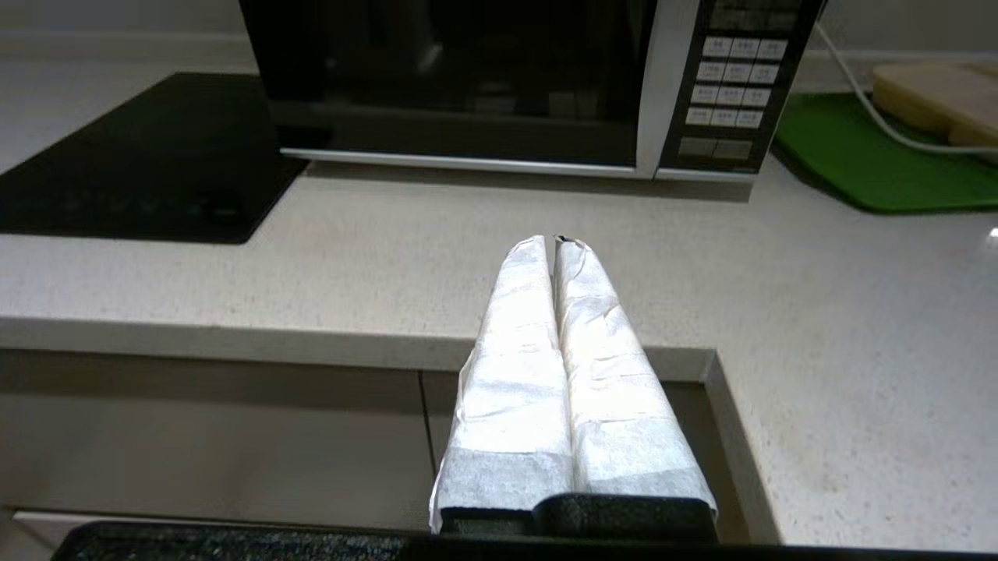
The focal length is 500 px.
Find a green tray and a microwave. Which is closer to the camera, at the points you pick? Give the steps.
Green tray: at (895, 180), depth ≈ 53.7 cm
Microwave: at (604, 88), depth ≈ 44.5 cm
Comparison: 44.5 < 53.7
Closer: microwave
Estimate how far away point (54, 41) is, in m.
0.831
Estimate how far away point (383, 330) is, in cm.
36.7
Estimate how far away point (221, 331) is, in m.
0.373
